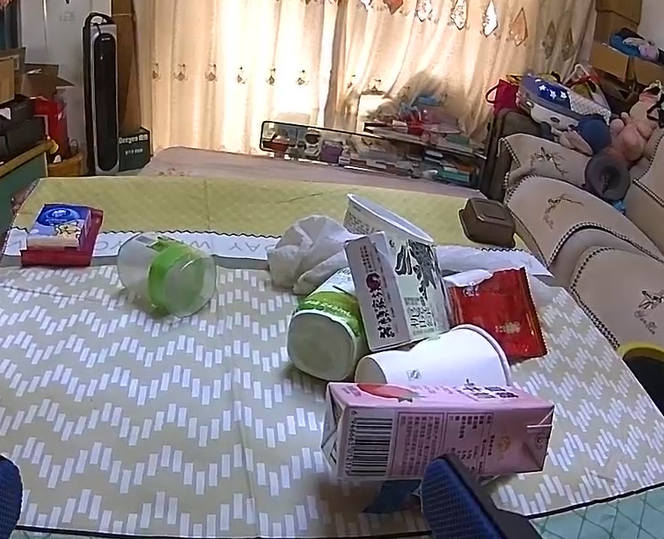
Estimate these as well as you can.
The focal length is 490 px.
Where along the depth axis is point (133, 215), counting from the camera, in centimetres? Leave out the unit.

51

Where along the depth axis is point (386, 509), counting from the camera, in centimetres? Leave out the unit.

26

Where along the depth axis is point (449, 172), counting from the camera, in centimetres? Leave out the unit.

269

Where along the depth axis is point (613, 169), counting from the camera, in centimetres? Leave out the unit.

210

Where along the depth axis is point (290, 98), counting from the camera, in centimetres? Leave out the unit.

289

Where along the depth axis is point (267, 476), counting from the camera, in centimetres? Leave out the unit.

26

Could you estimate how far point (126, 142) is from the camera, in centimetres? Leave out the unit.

255

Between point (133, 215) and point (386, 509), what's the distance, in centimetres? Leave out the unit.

41

